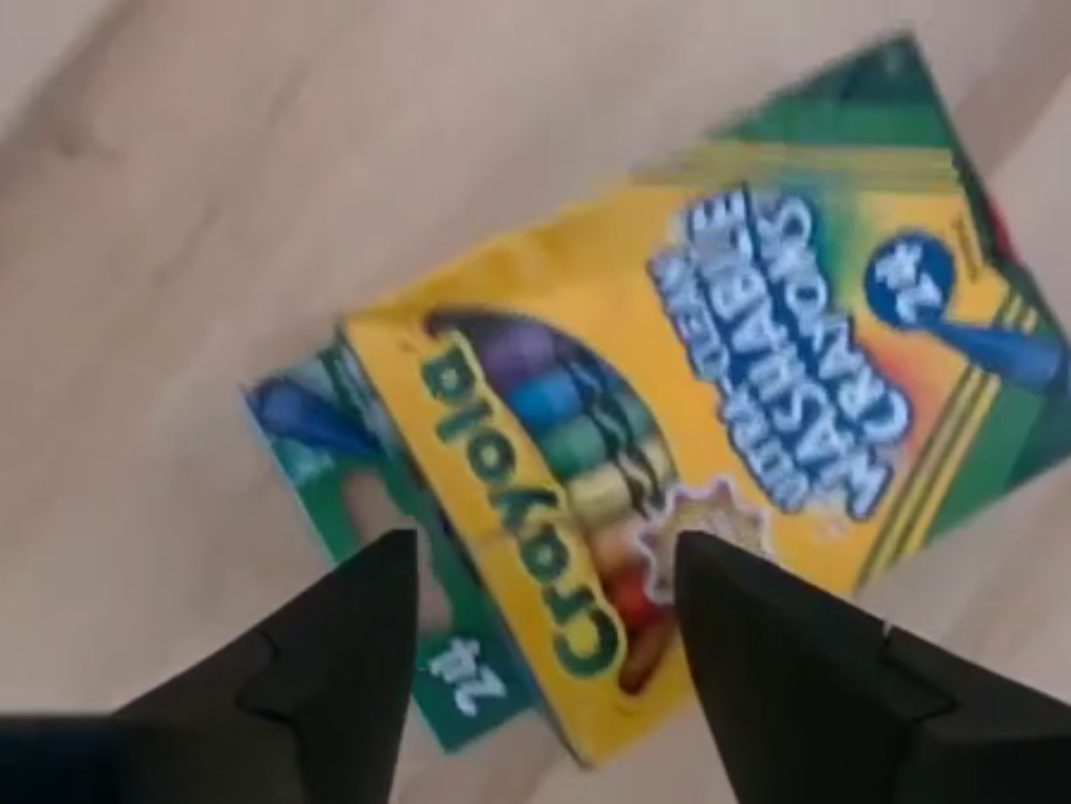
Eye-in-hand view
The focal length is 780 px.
| the green-and-yellow crayon box grasp width (m) | 0.094 |
| the green-and-yellow crayon box depth estimate (m) | 0.112 |
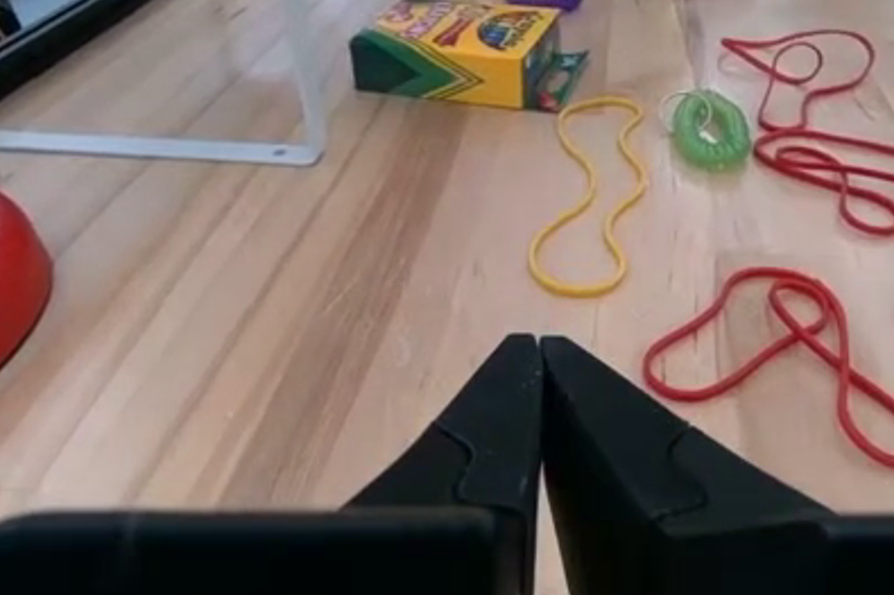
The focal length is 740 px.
| the yellow-and-green crayon box at (451, 50) depth estimate (m) | 0.369 |
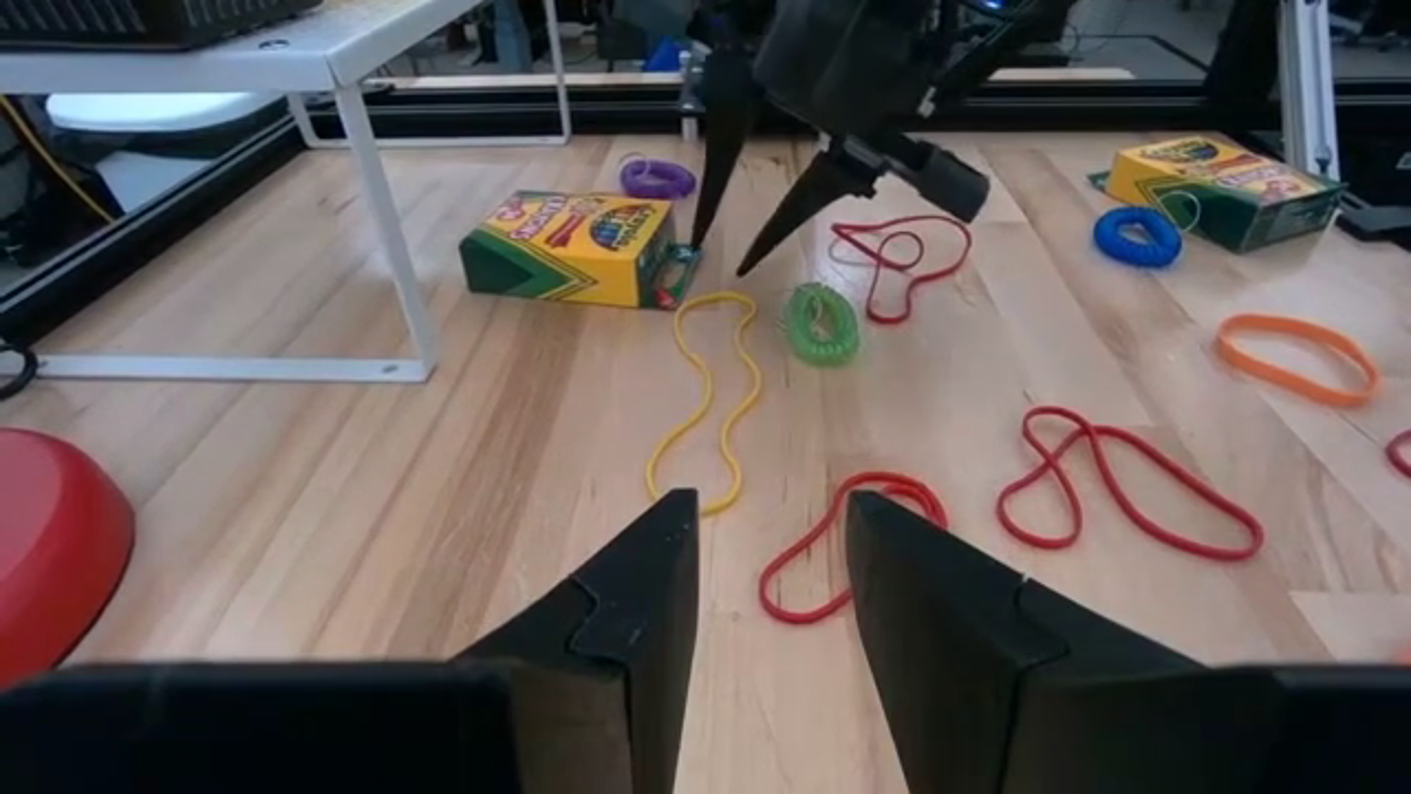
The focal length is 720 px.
| the yellow-and-green crayon box at (565, 245) depth estimate (m) | 0.359 |
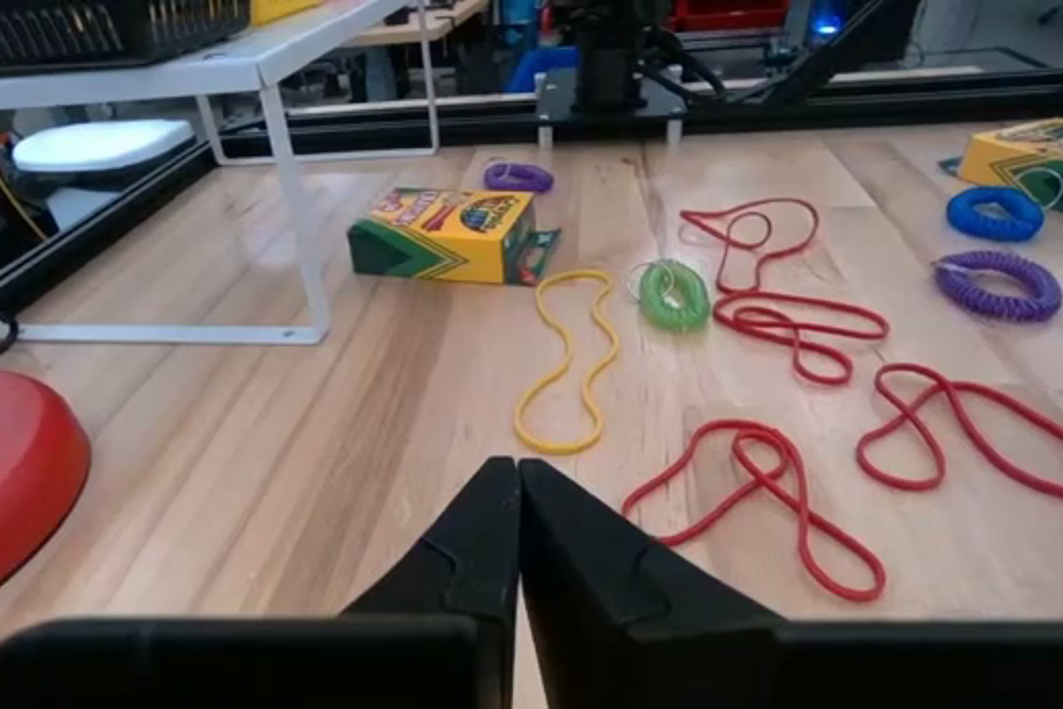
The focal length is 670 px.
| the yellow-and-green crayon box at (446, 235) depth estimate (m) | 0.375 |
